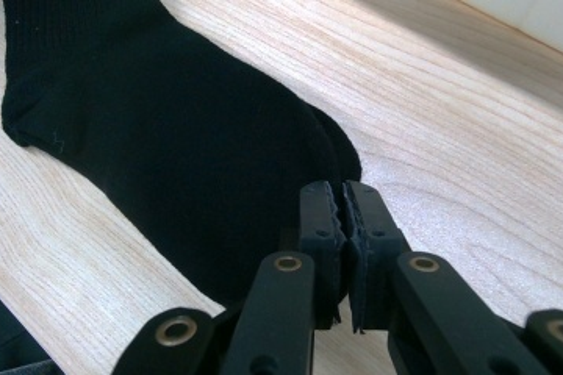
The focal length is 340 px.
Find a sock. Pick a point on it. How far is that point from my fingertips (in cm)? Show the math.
Where the fingertips would meet: at (334, 207), depth ≈ 11.2 cm
Sock: at (196, 141), depth ≈ 13.9 cm
Ahead = object depth - fingertip depth = 13.9 - 11.2 = 2.7 cm
Right of the fingertips ≈ -5.4 cm
Down from the fingertips ≈ -2.5 cm
Total distance = sqrt(ahead^2 + right^2 + down^2) = sqrt(2.7^2 + (-5.4)^2 + (-2.5)^2) = 6.5 cm
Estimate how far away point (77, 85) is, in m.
0.162
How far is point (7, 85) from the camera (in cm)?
16.6
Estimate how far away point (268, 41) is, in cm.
15.7
